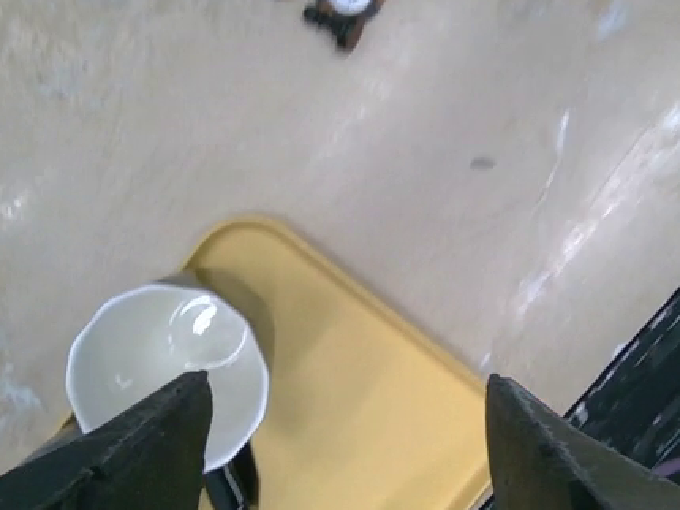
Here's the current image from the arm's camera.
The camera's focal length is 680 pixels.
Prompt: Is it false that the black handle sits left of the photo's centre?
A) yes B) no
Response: B

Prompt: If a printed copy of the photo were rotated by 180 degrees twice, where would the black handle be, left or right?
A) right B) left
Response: B

